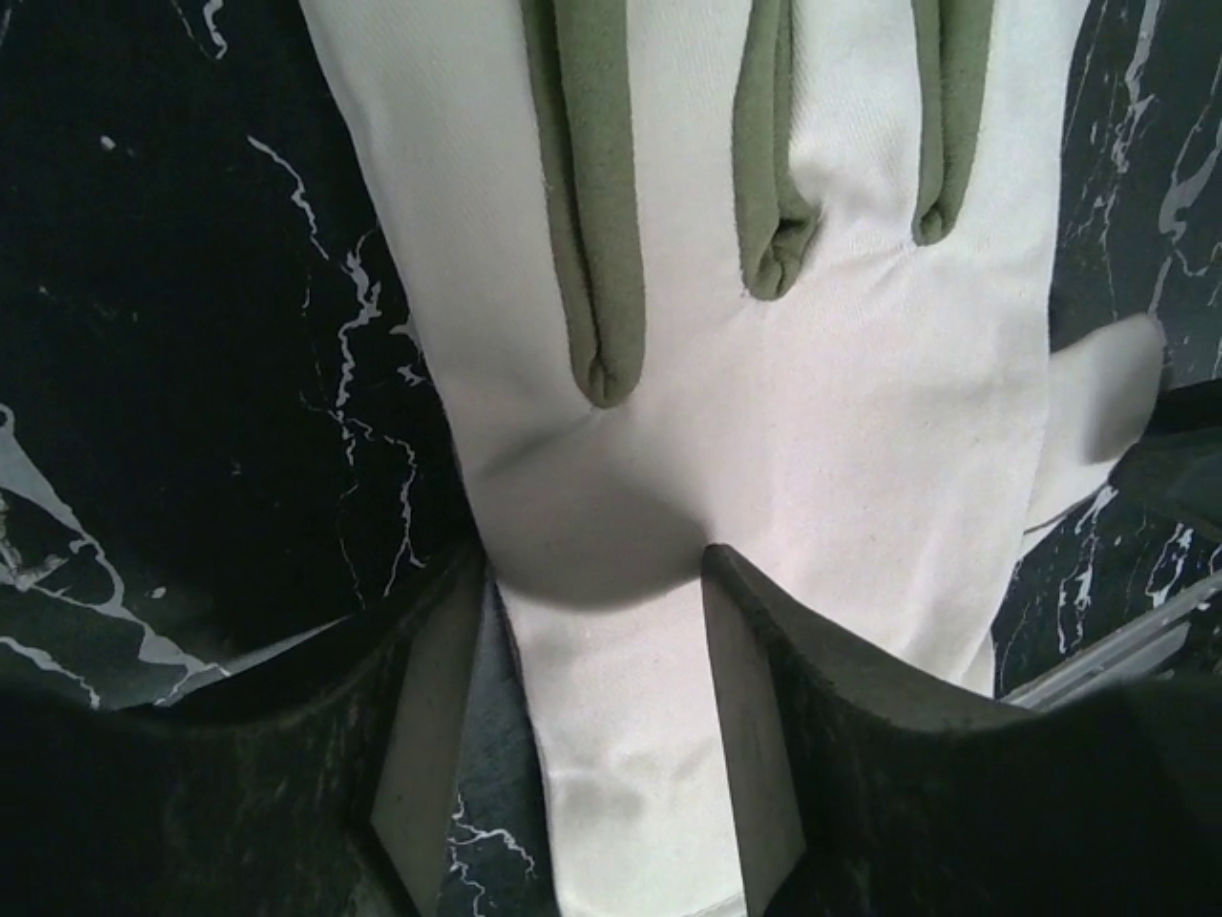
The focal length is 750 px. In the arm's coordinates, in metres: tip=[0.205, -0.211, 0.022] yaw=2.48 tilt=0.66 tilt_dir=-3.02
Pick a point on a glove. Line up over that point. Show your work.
Glove: pixel (722, 247)
Spot straight below the gripper: (592, 559)
Offset right in the image ≈ 0.021 m
Offset up in the image ≈ 0.061 m
Image right, in the arm's axes = (cos(yaw), sin(yaw)) = (cos(2.48), sin(2.48)) = (-0.789, 0.614)
Image up, in the arm's axes = (-sin(yaw), cos(yaw)) = (-0.614, -0.789)
Move = offset right × image right + offset up × image up = 0.021 × (-0.789, 0.614) + 0.061 × (-0.614, -0.789) = (-0.054, -0.035) m
Target = tip + move = (0.205, -0.211) + (-0.054, -0.035) = (0.151, -0.246) m
Distance to move = √((-0.054)² + (-0.035)²) = 0.064 m
Lined up before the move (within 0.02 m)? 0.064 ≥ 0.02, so no
